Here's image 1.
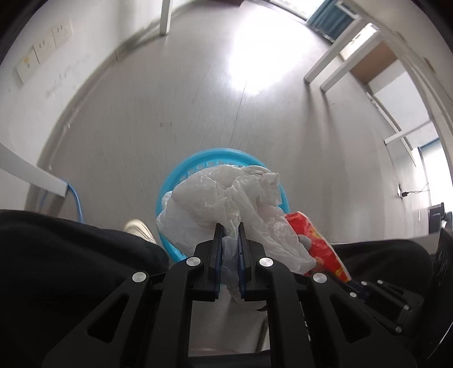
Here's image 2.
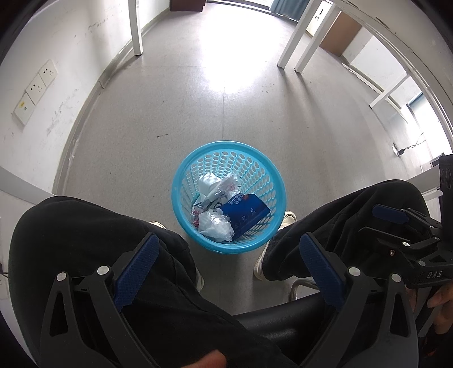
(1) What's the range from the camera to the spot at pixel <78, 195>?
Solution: 50.5 cm or so.
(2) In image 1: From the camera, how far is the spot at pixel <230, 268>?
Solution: The depth is 10.0 cm.
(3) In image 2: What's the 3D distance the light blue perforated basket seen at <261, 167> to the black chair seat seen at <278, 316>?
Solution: 34.6 cm
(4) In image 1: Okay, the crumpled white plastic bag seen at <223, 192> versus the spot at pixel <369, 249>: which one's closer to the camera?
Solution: It's the crumpled white plastic bag seen at <223, 192>.
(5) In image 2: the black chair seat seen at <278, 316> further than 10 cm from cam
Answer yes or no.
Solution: yes
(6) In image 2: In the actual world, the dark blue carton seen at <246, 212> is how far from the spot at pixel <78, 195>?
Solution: approx 65.0 cm
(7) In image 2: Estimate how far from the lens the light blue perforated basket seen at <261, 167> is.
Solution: About 44.2 cm.
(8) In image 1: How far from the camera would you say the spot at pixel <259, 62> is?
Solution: Around 83.7 cm.
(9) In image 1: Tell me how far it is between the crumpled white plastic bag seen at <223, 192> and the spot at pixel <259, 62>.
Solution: Roughly 106.3 cm.
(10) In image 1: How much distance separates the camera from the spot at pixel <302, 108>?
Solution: 82.4 cm from the camera.
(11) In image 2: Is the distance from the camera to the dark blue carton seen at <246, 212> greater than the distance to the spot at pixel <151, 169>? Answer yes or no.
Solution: no
